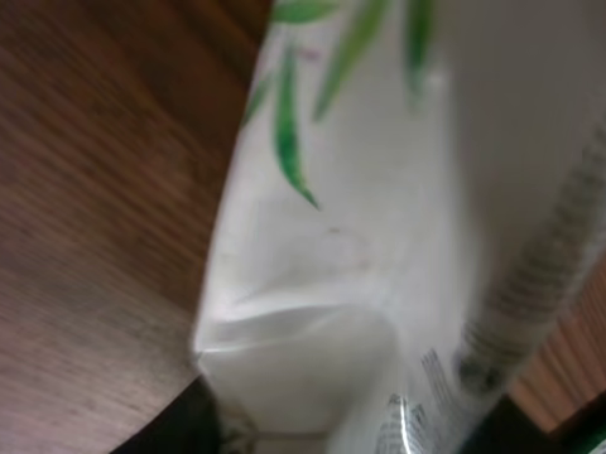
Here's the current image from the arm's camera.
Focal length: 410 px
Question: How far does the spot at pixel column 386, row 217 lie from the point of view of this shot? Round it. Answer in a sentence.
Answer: The spot at pixel column 386, row 217 lies at roughly 8 centimetres from the camera.

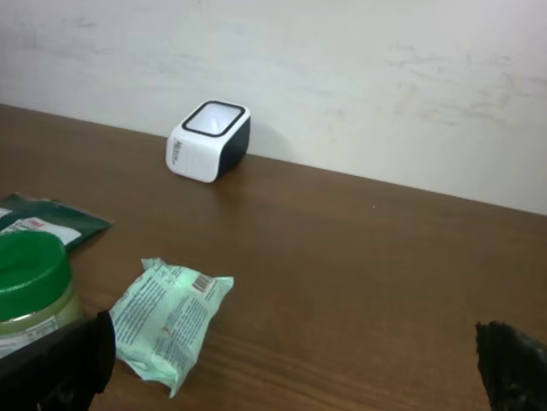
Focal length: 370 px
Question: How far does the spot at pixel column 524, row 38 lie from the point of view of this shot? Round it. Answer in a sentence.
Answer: The spot at pixel column 524, row 38 lies at roughly 47 centimetres from the camera.

